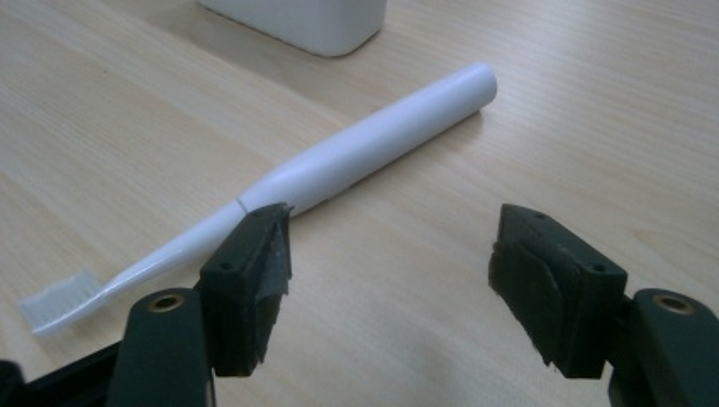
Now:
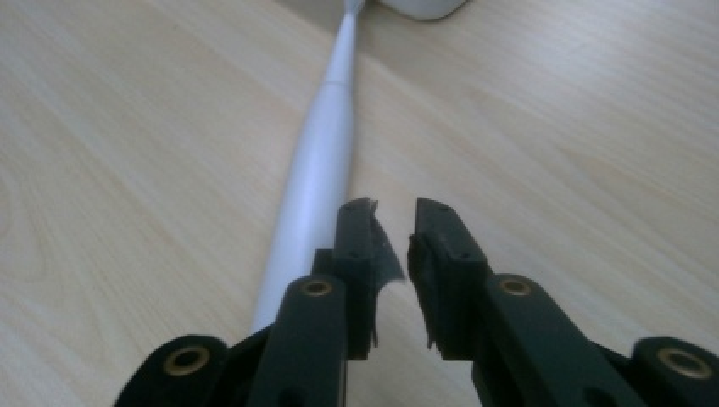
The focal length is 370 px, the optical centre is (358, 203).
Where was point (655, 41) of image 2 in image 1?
[518, 65]
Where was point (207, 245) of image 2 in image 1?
[126, 250]
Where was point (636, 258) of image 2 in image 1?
hidden
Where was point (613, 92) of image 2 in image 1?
[489, 102]
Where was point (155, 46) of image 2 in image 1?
[85, 87]
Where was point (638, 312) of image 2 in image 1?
hidden
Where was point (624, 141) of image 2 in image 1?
[501, 138]
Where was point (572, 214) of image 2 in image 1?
[462, 196]
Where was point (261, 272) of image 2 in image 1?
[179, 268]
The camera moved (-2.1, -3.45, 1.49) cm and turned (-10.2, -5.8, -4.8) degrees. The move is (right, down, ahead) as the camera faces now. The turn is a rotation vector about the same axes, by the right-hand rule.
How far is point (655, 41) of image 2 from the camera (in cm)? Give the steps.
In image 1: (518, 65)
Lens distortion: small
With the camera's turn undone = (518, 65) rotated by (10.2, 5.8, 4.8) degrees = (598, -9)
Parallax in x = 598 − 655 = -57 px
Pixels from centre = 598 − 358 = 240 px
Depth = (focal length × move right − pixels from centre × move ahead) / parallax = (370 × (-2.1) − 240 × 1.49) / (-57) = (-777 − 357.6) / (-57) = -1134.6 / (-57) = 19.9 cm
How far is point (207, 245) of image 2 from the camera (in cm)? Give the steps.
In image 1: (126, 250)
Lens distortion: small
With the camera's turn undone = (126, 250) rotated by (10.2, 5.8, 4.8) degrees = (175, 166)
Parallax in y = 166 − 245 = -79 px
Pixels from centre = 166 − 203 = -37 px
Depth = (focal length × move down − pixels from centre × move ahead) / parallax = (370 × (-3.45) − (-37) × 1.49) / (-79) = (-1276.5 − (-55.13)) / (-79) = -1221.37 / (-79) = 15.5 cm
